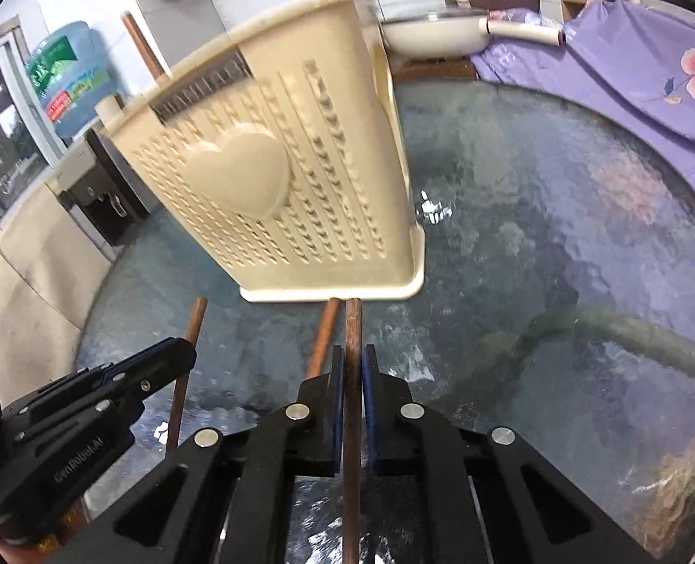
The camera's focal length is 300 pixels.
Q: For the log: distance between the point at <311, 311> and the point at <160, 455>? Use inches. Number only.
A: 6.1
Q: What's the camera depth reading for the point at <216, 266>? Use inches. Number only.
A: 10.2
Q: In this image, which is closer: the point at <183, 381> or the point at <311, 311>?
A: point at <183, 381>
Q: Give an estimate of the distance between the point at <557, 389> and the point at <216, 266>. Use inches. Number only.
A: 10.9
Q: Roughly how far is the point at <183, 381> from the point at <273, 36> in the actual scene? Use inches. Number only.
A: 6.4
Q: i need the depth for the point at <273, 36>
Use inches. Number only.
A: 2.6
